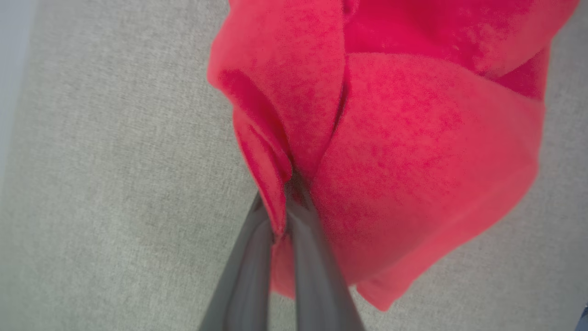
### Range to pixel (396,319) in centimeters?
About 14.0 centimeters.

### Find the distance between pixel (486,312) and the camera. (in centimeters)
About 14.0 centimeters.

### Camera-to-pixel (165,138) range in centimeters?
About 14.8 centimeters.

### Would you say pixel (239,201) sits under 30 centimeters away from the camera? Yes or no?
Yes.

